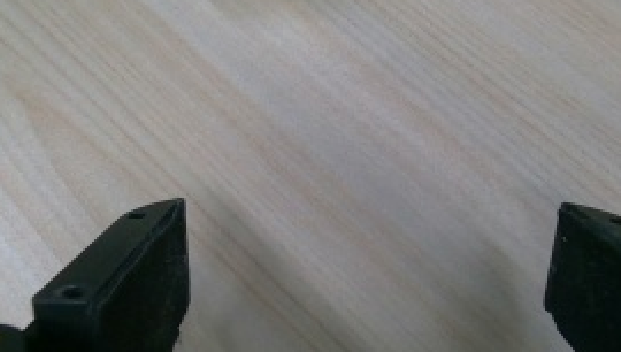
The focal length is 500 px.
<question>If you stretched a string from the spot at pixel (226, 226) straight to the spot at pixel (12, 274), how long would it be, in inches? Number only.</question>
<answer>2.0</answer>
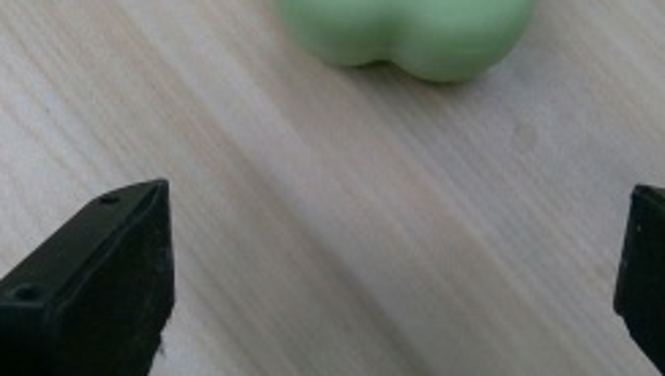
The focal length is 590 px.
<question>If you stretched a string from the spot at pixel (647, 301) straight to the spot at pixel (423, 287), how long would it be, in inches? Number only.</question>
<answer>2.2</answer>
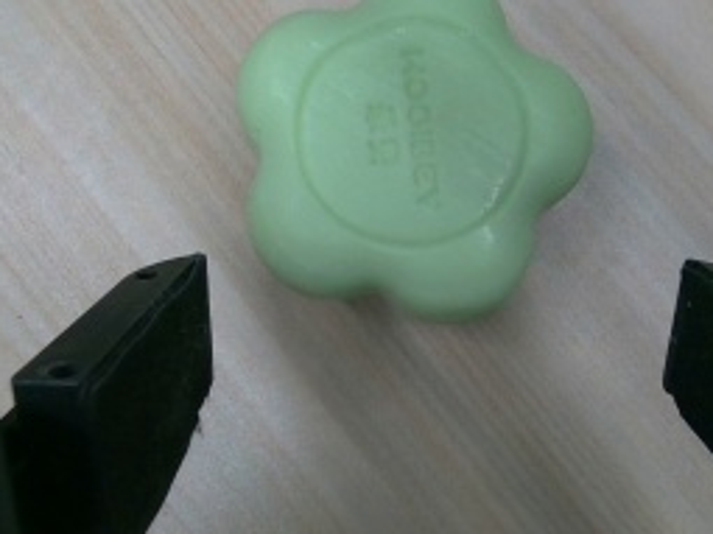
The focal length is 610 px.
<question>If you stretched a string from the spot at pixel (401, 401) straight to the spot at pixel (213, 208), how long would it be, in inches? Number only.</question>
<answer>2.4</answer>
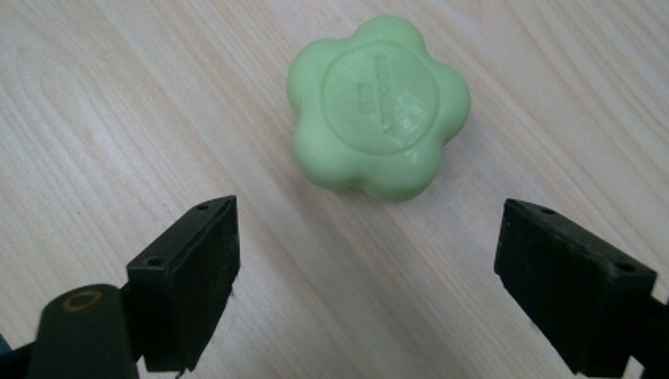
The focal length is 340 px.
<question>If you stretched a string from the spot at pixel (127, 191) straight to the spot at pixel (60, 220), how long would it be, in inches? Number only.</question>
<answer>1.1</answer>
